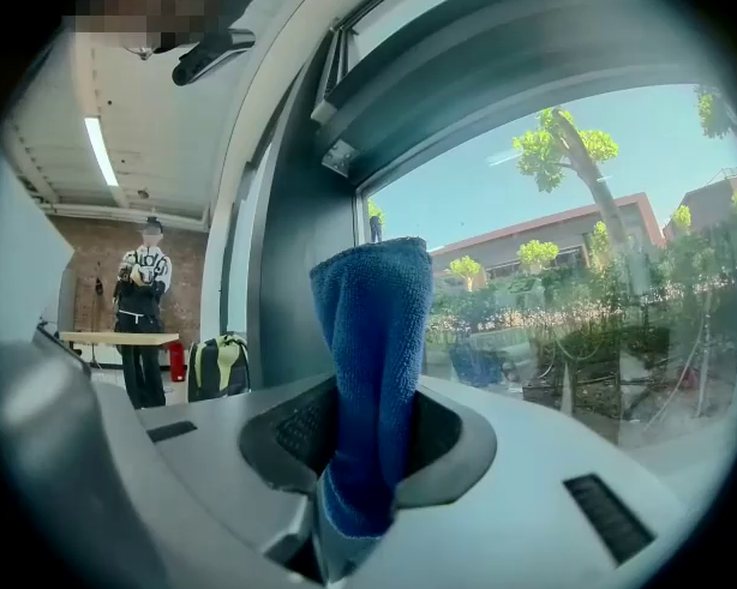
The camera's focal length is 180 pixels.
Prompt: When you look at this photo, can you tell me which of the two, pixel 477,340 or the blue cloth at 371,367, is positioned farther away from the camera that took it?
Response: Pixel 477,340

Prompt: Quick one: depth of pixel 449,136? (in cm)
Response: 15.5 cm

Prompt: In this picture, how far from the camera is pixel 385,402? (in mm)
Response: 70 mm

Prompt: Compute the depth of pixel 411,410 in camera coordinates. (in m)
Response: 0.070 m

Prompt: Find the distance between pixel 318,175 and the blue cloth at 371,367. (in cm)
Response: 23.2 cm

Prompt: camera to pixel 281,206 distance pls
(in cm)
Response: 16.4 cm

